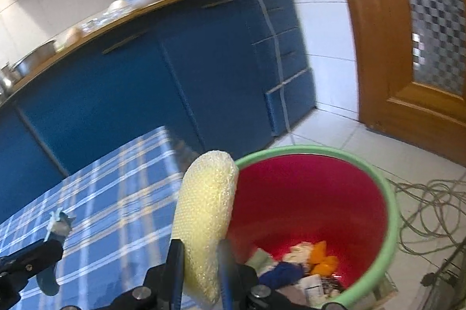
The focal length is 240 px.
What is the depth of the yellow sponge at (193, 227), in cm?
13.3
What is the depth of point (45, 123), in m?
0.569
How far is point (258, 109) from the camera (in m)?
1.016
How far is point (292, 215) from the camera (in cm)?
40.6
